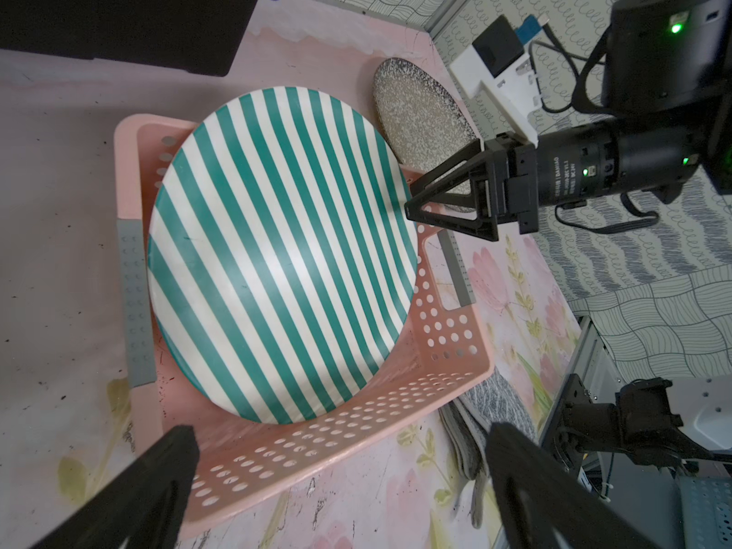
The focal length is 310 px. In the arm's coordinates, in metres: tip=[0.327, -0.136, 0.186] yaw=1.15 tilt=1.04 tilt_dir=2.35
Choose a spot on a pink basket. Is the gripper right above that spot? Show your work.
Pink basket: pixel (257, 458)
Spot straight below the gripper: (221, 437)
Gap right in the picture ≈ 0.017 m
Gap up in the picture ≈ -0.011 m
Picture right, in the arm's axes = (cos(yaw), sin(yaw)) = (cos(1.15), sin(1.15)) = (0.408, 0.913)
Picture up, in the arm's axes = (-sin(yaw), cos(yaw)) = (-0.913, 0.408)
Move = gap right × picture right + gap up × picture up = 0.017 × (0.408, 0.913) + (-0.011) × (-0.913, 0.408) = (0.017, 0.011) m
New position = tip + move = (0.327, -0.136) + (0.017, 0.011) = (0.344, -0.125) m
Distance to move = √(0.017² + 0.011²) = 0.02025 m
Lined up (within 0.02 m)? 0.02025 ≥ 0.02, so no
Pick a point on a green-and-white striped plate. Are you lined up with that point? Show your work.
Green-and-white striped plate: pixel (282, 254)
Spot straight below the gripper: (221, 437)
Gap right in the picture ≈ 0.014 m
Gap up in the picture ≈ 0.119 m
Picture right, in the arm's axes = (cos(yaw), sin(yaw)) = (cos(1.15), sin(1.15)) = (0.408, 0.913)
Picture up, in the arm's axes = (-sin(yaw), cos(yaw)) = (-0.913, 0.408)
Move = gap right × picture right + gap up × picture up = 0.014 × (0.408, 0.913) + 0.119 × (-0.913, 0.408) = (-0.103, 0.061) m
New position = tip + move = (0.327, -0.136) + (-0.103, 0.061) = (0.224, -0.075) m
Distance to move = √((-0.103)² + 0.061²) = 0.120 m
Lined up (within 0.02 m)? 0.120 ≥ 0.02, so no
